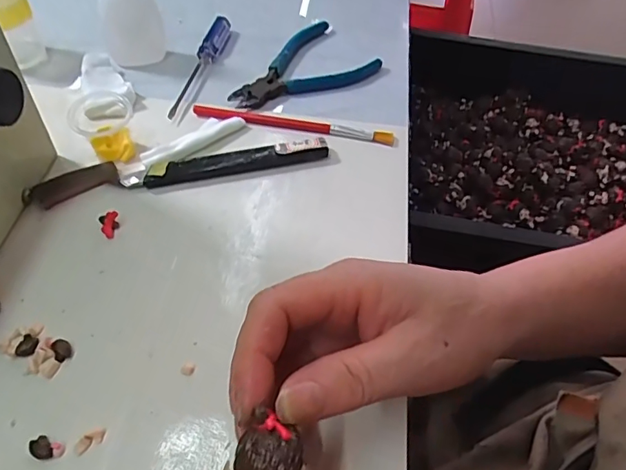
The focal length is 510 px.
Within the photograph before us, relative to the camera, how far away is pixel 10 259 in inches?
11.50

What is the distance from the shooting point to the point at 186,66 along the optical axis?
16.16 inches

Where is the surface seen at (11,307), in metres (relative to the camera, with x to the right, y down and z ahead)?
(-0.160, 0.039, 0.273)

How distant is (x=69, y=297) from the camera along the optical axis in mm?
279

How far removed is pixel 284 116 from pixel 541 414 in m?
0.280

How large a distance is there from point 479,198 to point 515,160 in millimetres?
74

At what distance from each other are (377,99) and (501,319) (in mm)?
230

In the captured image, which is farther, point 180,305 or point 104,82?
point 104,82

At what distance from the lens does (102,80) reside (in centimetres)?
37.9

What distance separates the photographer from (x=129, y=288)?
285 mm

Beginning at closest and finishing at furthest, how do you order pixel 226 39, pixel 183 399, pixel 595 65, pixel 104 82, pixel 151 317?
pixel 183 399 < pixel 151 317 < pixel 104 82 < pixel 226 39 < pixel 595 65

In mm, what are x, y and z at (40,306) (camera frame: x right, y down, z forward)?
(-146, 39, 275)

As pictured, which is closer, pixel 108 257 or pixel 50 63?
pixel 108 257

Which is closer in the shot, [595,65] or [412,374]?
[412,374]

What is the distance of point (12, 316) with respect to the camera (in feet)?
0.887

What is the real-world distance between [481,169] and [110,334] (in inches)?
21.97

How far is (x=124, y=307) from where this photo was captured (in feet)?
0.911

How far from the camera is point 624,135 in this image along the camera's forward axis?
2.673ft

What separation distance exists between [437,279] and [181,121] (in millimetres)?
230

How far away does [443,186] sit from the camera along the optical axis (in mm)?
697

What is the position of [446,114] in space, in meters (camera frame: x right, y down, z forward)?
(0.206, -0.185, 0.790)

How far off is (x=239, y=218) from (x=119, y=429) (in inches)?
5.43

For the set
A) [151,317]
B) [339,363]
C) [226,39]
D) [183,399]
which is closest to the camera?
[339,363]
